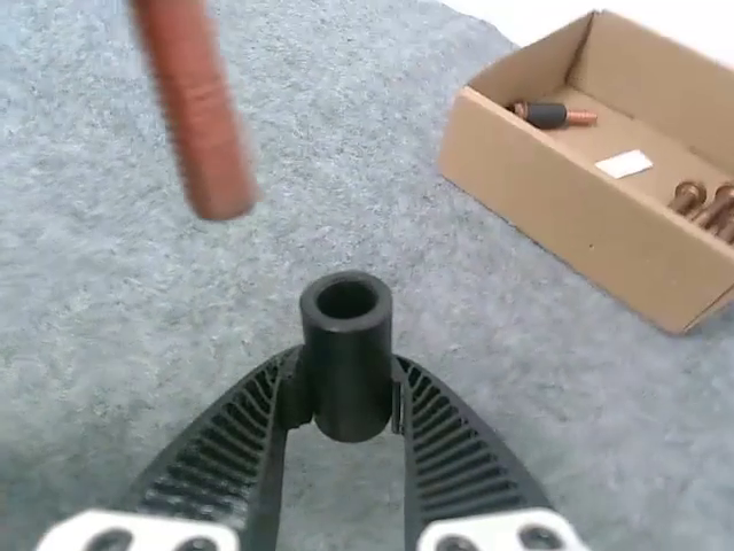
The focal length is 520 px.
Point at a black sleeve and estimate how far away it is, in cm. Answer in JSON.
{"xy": [344, 339], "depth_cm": 10.9}
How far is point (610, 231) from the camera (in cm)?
29.3
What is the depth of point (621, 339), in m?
0.301
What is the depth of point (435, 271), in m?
0.314
